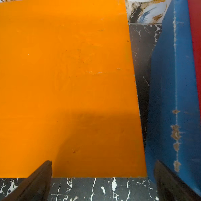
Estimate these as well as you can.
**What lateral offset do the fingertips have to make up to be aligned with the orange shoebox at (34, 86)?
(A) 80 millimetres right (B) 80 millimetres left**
B

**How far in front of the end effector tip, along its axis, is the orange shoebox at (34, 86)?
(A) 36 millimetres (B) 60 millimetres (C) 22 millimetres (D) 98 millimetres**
B

